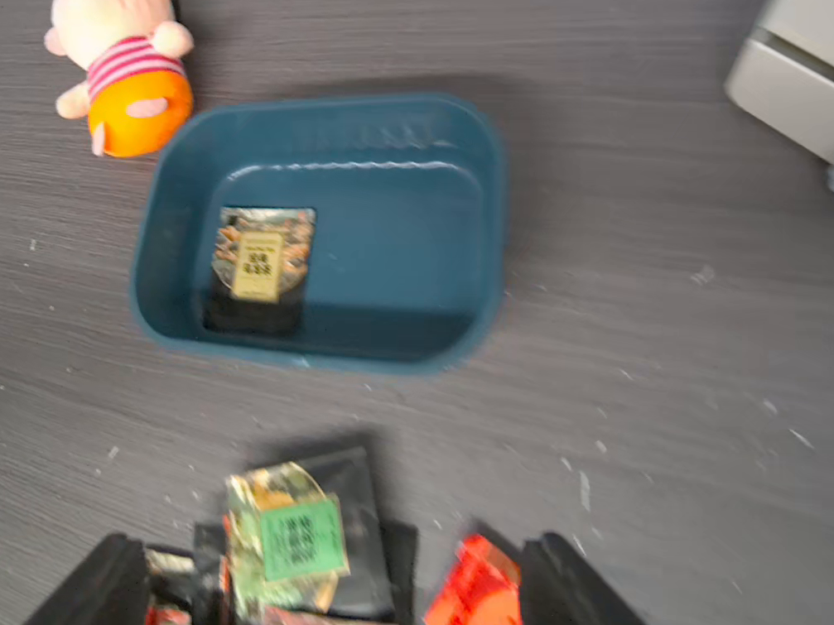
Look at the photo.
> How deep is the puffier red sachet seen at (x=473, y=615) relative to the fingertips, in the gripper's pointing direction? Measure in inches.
4.8 in
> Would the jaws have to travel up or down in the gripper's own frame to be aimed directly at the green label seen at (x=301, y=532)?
down
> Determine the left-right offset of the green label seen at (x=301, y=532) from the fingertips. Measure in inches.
left: 1.2 in
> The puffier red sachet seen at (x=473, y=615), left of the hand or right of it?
right
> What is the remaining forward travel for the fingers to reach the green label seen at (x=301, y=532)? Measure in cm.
15.8 cm
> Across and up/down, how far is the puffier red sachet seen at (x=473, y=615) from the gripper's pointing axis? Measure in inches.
right: 2.6 in, then down: 8.5 in
